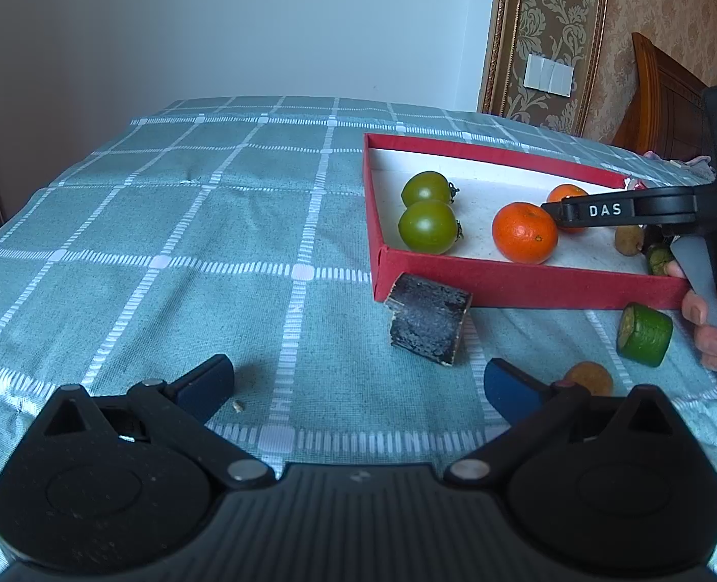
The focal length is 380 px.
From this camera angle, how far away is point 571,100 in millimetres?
841

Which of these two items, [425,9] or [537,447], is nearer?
[537,447]

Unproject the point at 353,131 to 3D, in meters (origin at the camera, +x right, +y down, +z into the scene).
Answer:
(-0.006, -0.196, 0.440)

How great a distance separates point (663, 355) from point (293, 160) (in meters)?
0.344

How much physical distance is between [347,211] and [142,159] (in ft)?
0.802

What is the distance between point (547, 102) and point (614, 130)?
43.0 centimetres

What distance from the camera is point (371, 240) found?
0.685 feet

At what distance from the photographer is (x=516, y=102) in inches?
31.78

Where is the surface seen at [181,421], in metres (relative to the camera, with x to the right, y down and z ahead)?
(-0.040, 0.030, 0.075)

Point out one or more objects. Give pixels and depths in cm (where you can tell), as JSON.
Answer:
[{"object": "wooden headboard", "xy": [668, 93]}, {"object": "small orange-brown fruit", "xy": [590, 378]}, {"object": "small crumb", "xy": [238, 405], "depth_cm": 14.5}, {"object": "tray", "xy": [524, 285], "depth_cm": 19.2}]

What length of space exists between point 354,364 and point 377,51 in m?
0.803

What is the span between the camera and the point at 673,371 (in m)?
0.171

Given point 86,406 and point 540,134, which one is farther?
point 540,134

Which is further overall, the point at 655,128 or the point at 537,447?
the point at 655,128

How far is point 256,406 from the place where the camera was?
14.7 centimetres

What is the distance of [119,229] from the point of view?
23.4 cm

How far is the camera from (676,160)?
101.8 centimetres

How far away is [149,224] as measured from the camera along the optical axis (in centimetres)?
24.1
